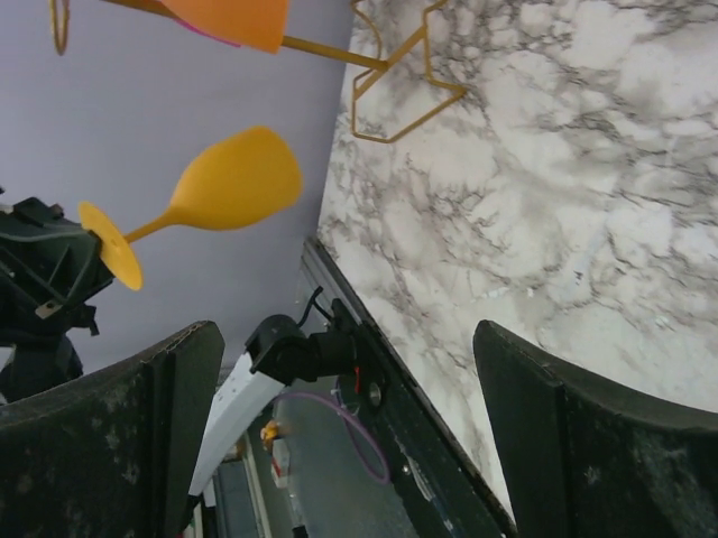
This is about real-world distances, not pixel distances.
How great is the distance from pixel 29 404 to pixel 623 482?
0.099 m

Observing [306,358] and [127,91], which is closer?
[306,358]

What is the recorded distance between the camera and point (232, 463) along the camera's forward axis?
7.582ft

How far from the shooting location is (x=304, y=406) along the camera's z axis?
87.4cm

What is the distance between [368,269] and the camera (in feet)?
2.006

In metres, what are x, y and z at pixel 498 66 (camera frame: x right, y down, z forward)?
(0.117, -0.177, 0.376)

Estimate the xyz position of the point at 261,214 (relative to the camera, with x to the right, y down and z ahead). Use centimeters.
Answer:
(-9.0, -5.1, 39.2)

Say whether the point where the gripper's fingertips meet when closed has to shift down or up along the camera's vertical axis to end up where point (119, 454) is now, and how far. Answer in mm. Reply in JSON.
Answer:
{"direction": "down", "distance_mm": 17}

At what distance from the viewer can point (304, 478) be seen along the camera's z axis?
878 millimetres

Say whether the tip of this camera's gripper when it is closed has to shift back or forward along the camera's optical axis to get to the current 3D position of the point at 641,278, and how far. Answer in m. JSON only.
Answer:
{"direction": "forward", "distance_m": 0.117}

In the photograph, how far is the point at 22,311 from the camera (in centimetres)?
42.5

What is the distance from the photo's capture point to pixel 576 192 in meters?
0.307

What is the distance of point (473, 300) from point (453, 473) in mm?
176

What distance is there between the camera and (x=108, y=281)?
412 millimetres

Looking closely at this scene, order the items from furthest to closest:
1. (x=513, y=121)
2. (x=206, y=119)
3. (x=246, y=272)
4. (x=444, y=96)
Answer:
(x=246, y=272)
(x=206, y=119)
(x=444, y=96)
(x=513, y=121)

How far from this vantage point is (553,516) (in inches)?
3.40

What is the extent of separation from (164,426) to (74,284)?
1.063 feet

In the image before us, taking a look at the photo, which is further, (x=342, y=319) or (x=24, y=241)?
(x=342, y=319)

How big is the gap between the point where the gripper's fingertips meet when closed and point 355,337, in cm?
49.0

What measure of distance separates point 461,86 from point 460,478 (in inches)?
14.85

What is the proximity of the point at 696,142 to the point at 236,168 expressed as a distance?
319 mm

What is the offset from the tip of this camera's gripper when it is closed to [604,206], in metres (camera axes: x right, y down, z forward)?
(0.166, -0.063, 0.139)

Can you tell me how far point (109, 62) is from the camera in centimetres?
60.6

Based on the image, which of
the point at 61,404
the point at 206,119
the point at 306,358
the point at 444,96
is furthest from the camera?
the point at 206,119

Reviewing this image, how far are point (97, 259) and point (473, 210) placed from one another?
1.073ft

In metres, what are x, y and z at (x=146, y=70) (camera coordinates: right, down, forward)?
(-0.311, -0.291, 0.625)

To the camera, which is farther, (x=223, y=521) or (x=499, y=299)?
(x=223, y=521)
